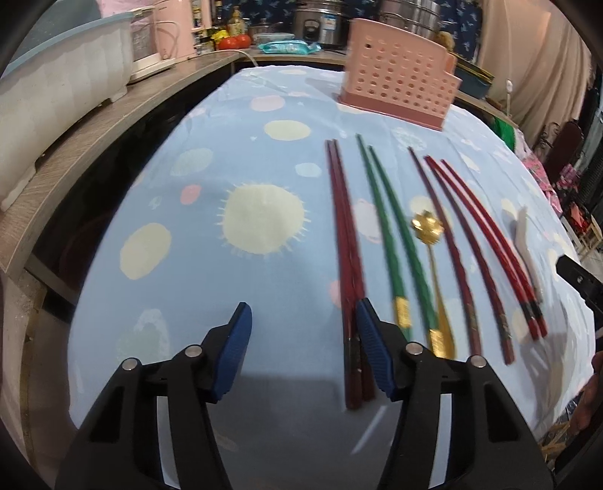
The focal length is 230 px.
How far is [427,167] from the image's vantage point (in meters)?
0.228

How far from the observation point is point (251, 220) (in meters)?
0.164

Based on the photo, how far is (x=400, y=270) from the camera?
148 mm

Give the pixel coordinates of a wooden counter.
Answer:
(113,116)

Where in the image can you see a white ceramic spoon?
[522,242]

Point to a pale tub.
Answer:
(56, 86)

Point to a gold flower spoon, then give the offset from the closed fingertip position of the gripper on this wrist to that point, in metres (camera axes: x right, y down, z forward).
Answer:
[427,226], offset (0.099, -0.049, 0.032)

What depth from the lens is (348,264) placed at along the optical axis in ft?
0.490

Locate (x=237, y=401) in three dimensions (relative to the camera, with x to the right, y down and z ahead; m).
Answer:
(-0.033, 0.081, 0.096)

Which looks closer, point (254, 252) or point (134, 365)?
point (134, 365)

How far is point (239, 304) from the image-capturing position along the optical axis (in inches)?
4.60

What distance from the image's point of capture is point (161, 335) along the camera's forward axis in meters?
0.111

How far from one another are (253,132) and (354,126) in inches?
4.91

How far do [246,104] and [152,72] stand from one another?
0.359m

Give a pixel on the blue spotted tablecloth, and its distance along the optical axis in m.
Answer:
(226, 271), 0.140 m

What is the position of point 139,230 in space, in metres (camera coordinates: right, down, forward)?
(-0.131, -0.011, 0.153)

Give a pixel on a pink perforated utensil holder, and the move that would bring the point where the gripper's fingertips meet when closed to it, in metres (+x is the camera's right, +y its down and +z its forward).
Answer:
[395, 84], offset (0.137, -0.269, 0.129)

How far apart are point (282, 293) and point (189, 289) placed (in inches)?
2.31

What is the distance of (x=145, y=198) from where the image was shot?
173mm

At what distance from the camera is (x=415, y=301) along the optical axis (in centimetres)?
13.6

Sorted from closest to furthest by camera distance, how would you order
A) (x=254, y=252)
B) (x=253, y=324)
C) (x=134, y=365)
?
1. (x=134, y=365)
2. (x=253, y=324)
3. (x=254, y=252)

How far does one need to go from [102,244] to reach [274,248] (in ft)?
0.502

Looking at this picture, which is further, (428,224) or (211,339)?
(428,224)
